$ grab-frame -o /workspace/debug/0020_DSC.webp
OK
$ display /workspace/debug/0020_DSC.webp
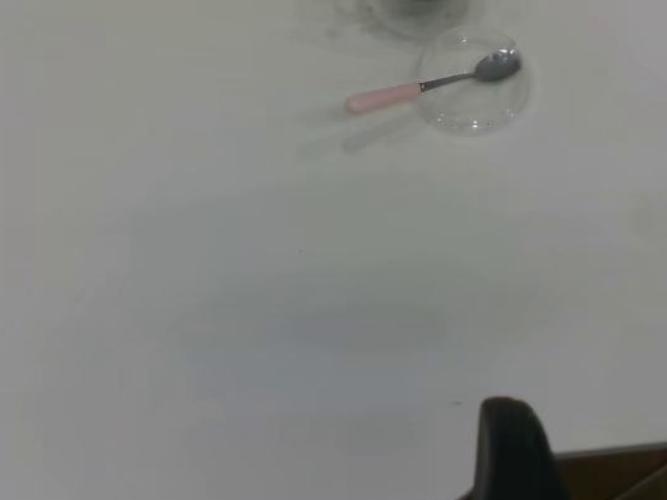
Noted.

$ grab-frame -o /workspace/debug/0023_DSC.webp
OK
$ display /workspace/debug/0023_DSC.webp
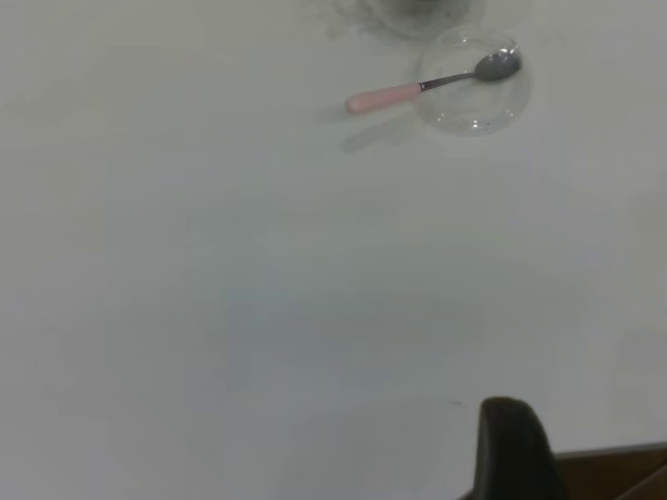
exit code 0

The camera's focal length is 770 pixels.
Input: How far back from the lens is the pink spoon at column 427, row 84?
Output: about 56.9 centimetres
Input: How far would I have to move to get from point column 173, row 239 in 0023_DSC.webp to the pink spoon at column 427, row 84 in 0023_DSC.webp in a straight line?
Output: about 21.5 centimetres
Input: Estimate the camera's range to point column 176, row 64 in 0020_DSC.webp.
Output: about 60.1 centimetres
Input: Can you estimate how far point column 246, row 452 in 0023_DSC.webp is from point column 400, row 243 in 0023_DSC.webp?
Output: about 16.9 centimetres
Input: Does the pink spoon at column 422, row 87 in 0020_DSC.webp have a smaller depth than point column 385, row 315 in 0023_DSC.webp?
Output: no
